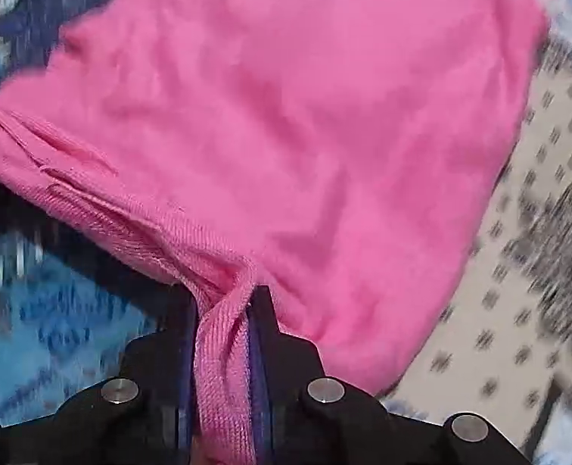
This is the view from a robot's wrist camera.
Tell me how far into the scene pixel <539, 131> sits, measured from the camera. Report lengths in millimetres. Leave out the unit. 230
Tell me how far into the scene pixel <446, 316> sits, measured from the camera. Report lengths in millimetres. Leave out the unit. 178
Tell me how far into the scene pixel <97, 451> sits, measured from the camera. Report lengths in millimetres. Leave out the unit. 60
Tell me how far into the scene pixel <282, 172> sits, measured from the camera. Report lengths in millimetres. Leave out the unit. 189
